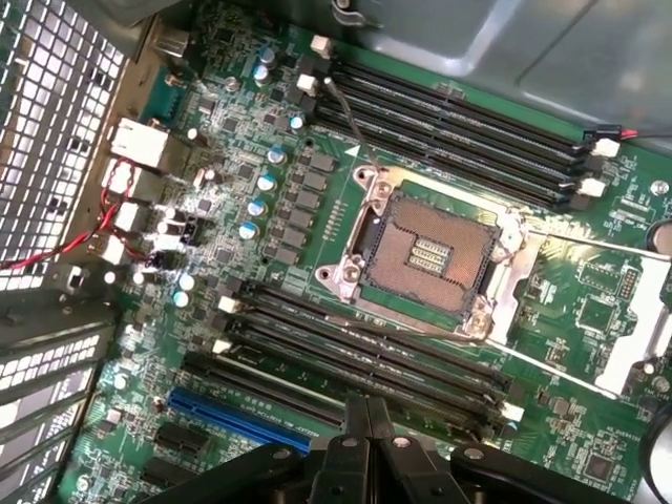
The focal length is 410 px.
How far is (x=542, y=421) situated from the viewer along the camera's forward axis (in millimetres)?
213

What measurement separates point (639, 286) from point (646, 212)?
0.219 ft

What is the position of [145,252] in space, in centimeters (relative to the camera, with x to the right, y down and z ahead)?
(-10.3, -0.2, 22.3)

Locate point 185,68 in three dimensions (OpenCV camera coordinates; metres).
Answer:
(-0.077, -0.097, 0.211)

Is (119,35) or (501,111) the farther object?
(501,111)

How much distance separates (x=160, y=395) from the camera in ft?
0.73

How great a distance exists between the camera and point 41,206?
168 millimetres

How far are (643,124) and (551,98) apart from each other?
0.04 meters

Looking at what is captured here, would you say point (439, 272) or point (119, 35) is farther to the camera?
point (439, 272)

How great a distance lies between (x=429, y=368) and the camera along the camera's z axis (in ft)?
0.71

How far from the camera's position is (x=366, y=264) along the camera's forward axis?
214 millimetres

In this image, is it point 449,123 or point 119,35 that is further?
point 449,123

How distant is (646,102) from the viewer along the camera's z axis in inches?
7.00

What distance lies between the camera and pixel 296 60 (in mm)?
220

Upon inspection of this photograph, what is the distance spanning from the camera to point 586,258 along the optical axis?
21.3 centimetres

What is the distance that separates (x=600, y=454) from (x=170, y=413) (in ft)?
0.75

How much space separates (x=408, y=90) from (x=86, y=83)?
0.488 ft

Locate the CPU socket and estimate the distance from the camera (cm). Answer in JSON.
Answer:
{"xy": [436, 255], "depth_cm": 21.7}
